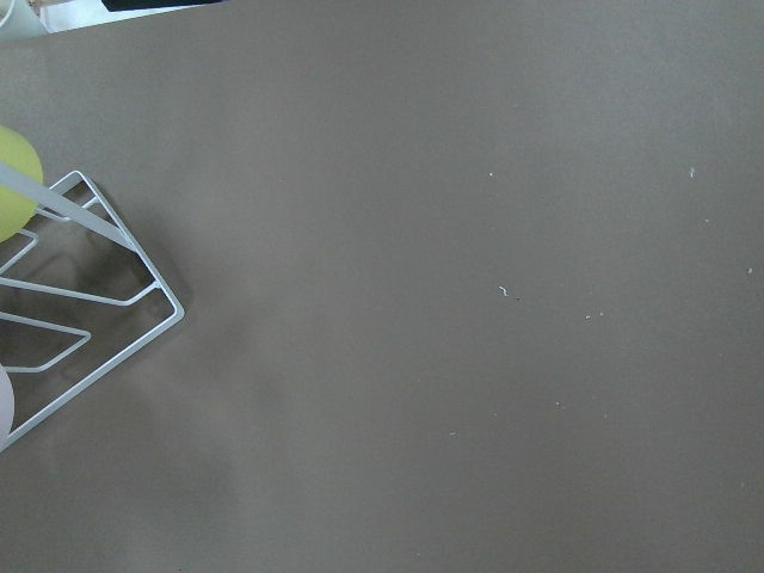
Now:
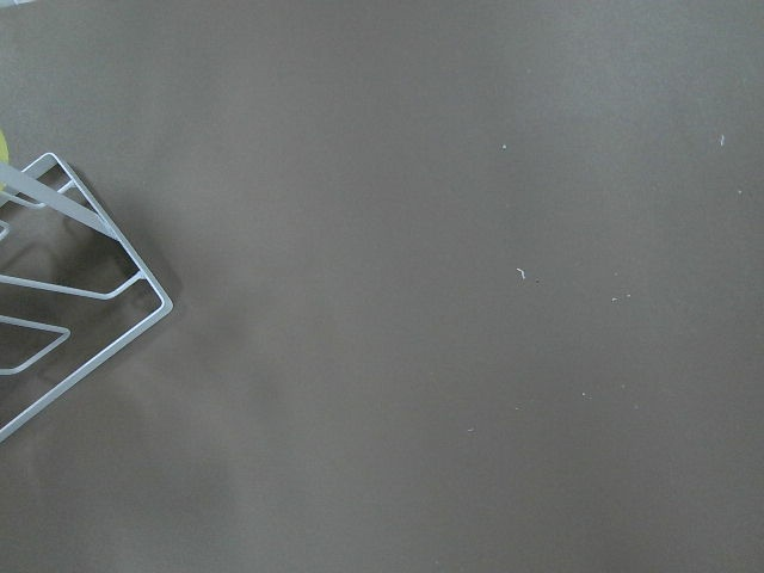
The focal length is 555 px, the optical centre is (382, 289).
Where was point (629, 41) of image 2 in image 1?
[609, 79]
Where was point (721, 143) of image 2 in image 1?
[691, 176]
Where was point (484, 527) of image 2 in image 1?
[463, 522]
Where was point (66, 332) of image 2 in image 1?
[87, 335]
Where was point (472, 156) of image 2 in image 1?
[461, 183]
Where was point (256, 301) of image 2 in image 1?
[260, 311]
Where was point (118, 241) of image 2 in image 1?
[136, 253]
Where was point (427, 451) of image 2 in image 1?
[413, 452]
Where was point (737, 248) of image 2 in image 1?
[703, 273]
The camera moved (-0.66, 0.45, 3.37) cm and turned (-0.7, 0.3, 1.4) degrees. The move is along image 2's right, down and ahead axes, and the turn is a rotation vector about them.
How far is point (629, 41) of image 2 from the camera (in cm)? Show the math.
Match in image 1: (609, 79)
Lens distortion: small
With the camera's turn undone = (609, 79) rotated by (0.7, -0.3, -1.4) degrees = (601, 66)
Shift in x = 601 − 629 = -28 px
Pixels from centre = 601 − 382 = 219 px
Depth = (focal length × move right − pixels from centre × move ahead) ÷ shift = (555 × (-0.66) − 219 × 3.37) ÷ (-28) = (-366.3 − 738.03) ÷ (-28) = -1104.33 ÷ (-28) = 39.4 cm
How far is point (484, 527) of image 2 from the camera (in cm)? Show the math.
Match in image 1: (463, 522)
Lens distortion: small
With the camera's turn undone = (463, 522) rotated by (0.7, -0.3, -1.4) degrees = (465, 512)
Shift in x = 465 − 484 = -19 px
Pixels from centre = 465 − 382 = 83 px
Depth = (focal length × move right − pixels from centre × move ahead) ÷ shift = (555 × (-0.66) − 83 × 3.37) ÷ (-19) = (-366.3 − 279.71) ÷ (-19) = -646.01 ÷ (-19) = 34.0 cm
